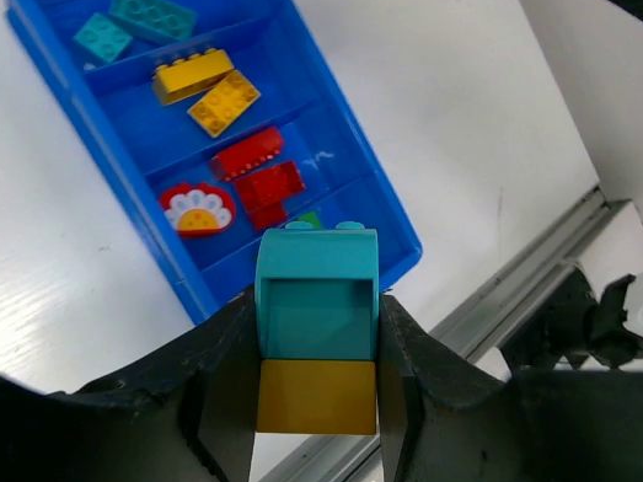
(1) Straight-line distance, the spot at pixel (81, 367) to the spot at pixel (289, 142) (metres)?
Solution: I'd say 0.269 metres.
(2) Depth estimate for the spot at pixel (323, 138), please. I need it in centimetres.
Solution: Roughly 45.7 centimetres.
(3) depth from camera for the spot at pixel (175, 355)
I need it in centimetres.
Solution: It's about 9.1 centimetres away.
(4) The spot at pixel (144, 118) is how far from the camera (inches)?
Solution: I'd say 16.4 inches.
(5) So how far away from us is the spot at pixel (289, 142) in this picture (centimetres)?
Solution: About 47.9 centimetres.
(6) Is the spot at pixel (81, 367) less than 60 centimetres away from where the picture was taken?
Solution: Yep
